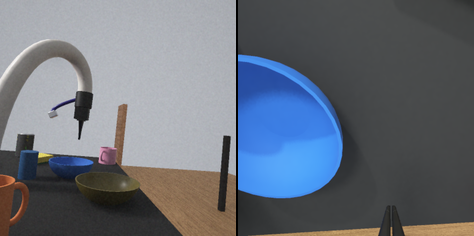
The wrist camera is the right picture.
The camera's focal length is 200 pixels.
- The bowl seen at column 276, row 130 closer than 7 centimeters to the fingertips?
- No
